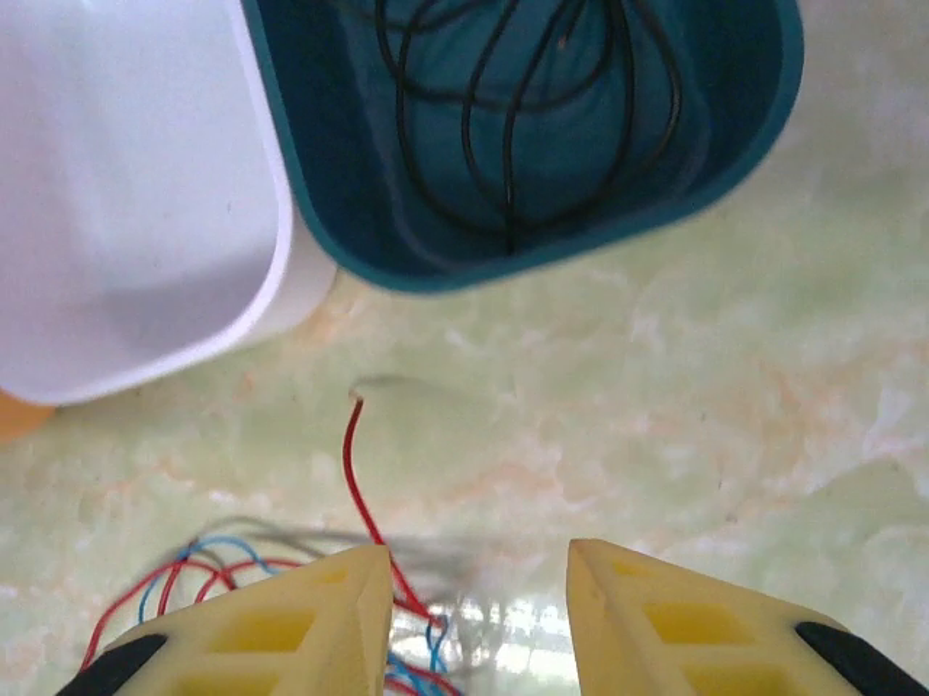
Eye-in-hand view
Q1. by how far is the teal plastic tub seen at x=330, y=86 above or below the gripper axis in the wrist cam image
A1. Move 7.4 centimetres up.

Q2. Given the gripper's current pointing direction, how far ahead of the fingertips is the teal plastic tub?
A2. 19.2 centimetres along the approach axis.

Q3. Side offset from my fingertips to the teal plastic tub?
A3. Maybe 6.0 centimetres to the left.

